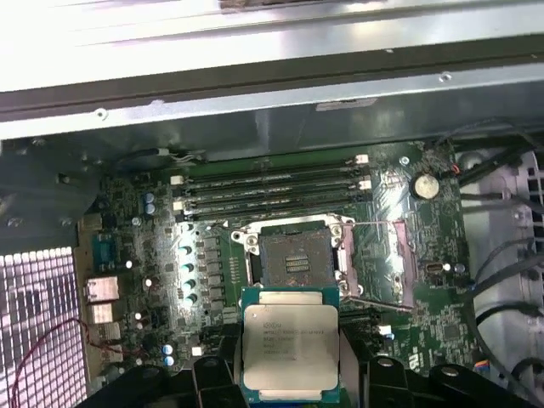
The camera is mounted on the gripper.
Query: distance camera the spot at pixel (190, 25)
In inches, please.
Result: ~12.1 in
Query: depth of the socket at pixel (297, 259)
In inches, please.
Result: ~10.9 in
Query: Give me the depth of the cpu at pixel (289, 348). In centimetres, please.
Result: ~14.8 cm
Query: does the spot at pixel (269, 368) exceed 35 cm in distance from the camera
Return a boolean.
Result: false
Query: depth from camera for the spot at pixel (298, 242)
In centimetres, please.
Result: ~27.8 cm
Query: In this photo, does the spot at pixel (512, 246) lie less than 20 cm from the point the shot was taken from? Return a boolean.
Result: false
